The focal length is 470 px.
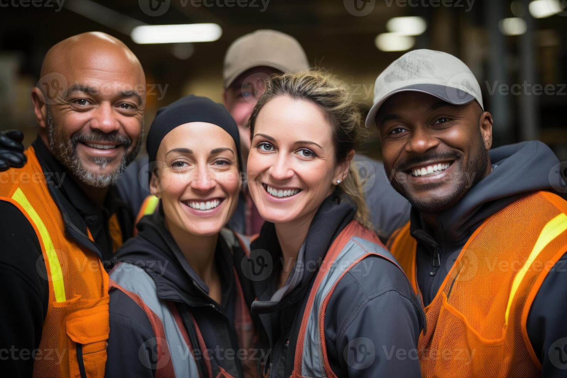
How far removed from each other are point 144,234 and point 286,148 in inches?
26.9

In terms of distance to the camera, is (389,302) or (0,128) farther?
(0,128)

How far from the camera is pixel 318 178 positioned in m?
1.68

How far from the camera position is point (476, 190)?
5.40ft

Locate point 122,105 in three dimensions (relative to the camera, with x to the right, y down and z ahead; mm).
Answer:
(-694, -361, 2008)

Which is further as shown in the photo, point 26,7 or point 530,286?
point 26,7

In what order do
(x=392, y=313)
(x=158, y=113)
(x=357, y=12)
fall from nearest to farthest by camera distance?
1. (x=392, y=313)
2. (x=158, y=113)
3. (x=357, y=12)

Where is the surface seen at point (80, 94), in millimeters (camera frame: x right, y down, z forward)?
(-818, -381, 1886)

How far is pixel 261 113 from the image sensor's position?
5.79 ft

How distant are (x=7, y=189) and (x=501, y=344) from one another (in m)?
1.66

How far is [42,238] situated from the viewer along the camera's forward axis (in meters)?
1.57

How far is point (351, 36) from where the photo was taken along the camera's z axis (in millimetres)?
6887

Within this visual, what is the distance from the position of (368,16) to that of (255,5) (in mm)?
1507

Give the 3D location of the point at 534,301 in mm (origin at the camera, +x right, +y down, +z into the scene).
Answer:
(749, 335, 1394)

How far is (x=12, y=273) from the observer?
56.9 inches

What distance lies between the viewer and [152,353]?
1524 millimetres

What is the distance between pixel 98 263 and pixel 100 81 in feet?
2.44

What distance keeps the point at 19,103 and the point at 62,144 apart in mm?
3324

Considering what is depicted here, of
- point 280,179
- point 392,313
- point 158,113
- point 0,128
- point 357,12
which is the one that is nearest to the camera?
point 392,313

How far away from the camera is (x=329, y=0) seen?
196 inches

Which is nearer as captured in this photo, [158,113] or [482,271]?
[482,271]

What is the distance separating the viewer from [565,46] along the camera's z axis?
3773mm

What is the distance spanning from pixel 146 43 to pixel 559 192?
6107 mm
